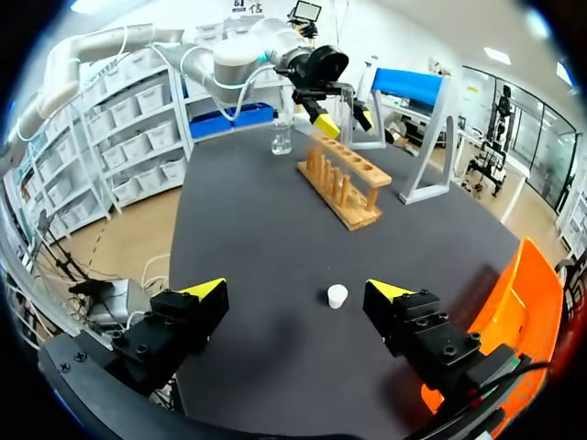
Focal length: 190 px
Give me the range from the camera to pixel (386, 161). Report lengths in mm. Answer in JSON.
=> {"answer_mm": 498}
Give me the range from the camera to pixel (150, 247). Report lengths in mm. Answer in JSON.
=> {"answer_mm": 1264}
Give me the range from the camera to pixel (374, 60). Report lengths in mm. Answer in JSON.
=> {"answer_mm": 356}
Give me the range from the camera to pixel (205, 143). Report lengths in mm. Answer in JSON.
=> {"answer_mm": 712}
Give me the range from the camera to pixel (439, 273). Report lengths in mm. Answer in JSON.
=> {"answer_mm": 217}
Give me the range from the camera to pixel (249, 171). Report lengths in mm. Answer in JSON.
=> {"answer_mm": 473}
